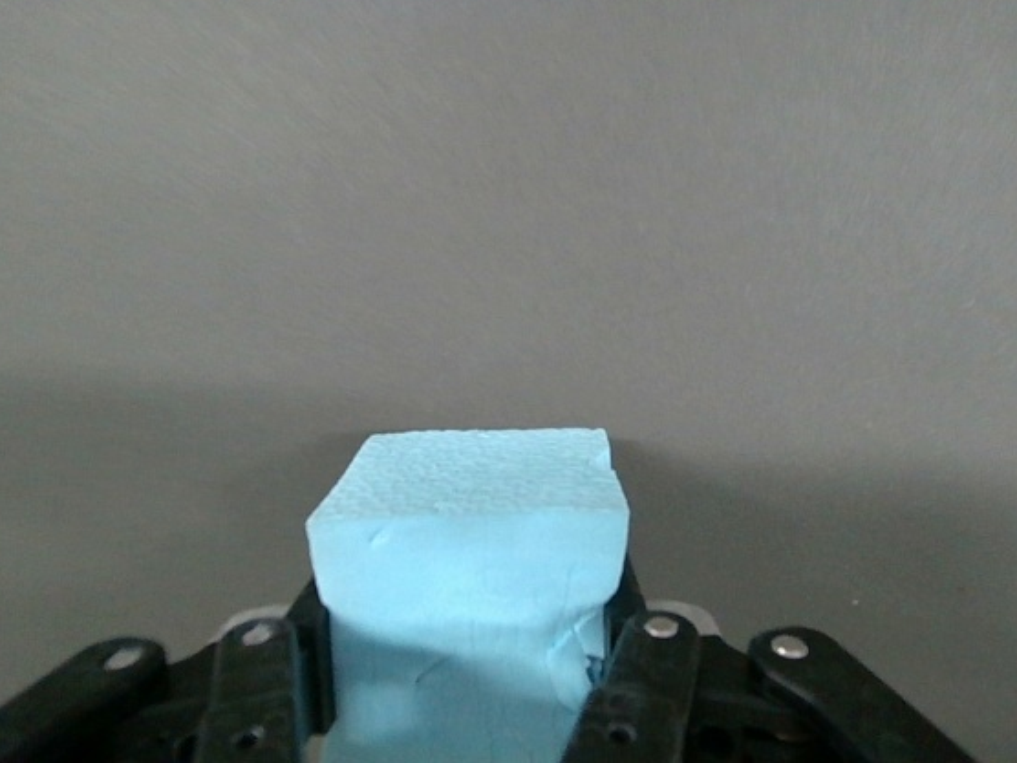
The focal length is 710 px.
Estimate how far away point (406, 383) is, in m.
0.20
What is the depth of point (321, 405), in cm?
20.4
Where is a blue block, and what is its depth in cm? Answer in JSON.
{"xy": [471, 548], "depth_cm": 12.9}
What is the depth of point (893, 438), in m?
0.20
